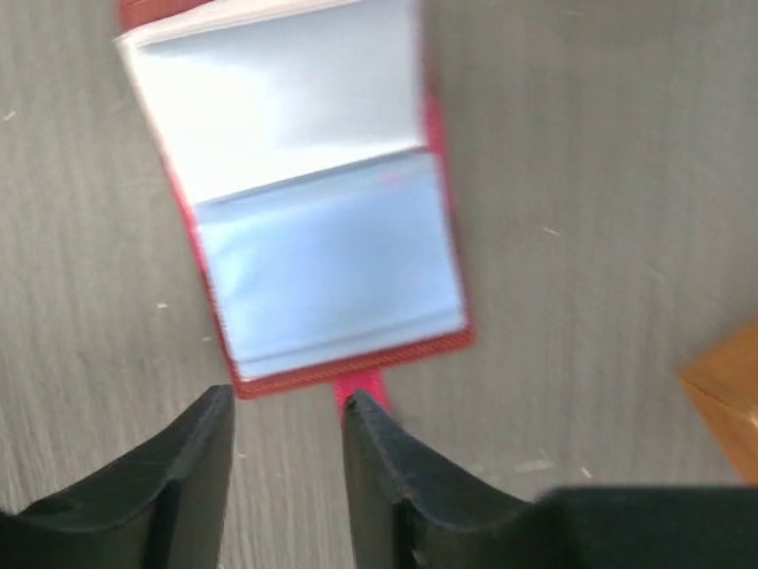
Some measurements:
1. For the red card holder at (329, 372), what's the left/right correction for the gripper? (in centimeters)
1.7 cm right
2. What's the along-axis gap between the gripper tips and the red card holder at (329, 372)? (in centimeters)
5.8 cm
